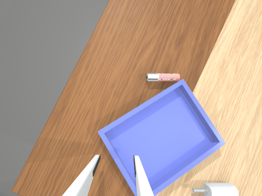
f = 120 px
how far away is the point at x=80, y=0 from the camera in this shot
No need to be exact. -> Approximately 1.18 m
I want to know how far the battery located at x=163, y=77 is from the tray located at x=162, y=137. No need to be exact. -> Approximately 0.08 m
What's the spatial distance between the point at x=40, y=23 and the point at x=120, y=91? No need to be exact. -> Approximately 1.42 m
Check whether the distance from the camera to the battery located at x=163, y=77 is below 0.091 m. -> No
